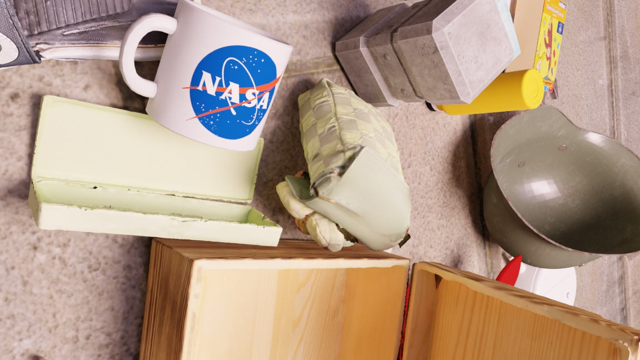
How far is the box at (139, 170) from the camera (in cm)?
41.0
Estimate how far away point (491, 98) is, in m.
0.583
